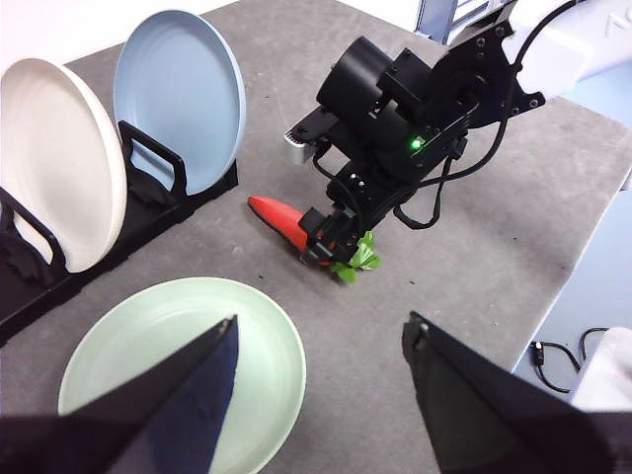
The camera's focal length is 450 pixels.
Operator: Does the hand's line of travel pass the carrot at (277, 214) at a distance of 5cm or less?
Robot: No
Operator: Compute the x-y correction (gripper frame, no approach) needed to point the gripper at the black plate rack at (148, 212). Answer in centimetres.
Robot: 20.2cm left; 8.3cm down
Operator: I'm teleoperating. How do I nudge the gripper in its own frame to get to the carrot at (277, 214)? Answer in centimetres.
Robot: 5.3cm left; 8.5cm down; 37.9cm forward
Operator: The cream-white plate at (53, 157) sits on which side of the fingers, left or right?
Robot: Left
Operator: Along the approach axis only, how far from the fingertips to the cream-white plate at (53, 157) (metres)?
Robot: 0.335m
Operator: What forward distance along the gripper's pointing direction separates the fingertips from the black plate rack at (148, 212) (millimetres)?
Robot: 382mm
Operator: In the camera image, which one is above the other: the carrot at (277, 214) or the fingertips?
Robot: The carrot at (277, 214)
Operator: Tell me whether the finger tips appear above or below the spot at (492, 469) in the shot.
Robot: Above
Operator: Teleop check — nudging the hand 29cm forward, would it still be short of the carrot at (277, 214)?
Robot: Yes
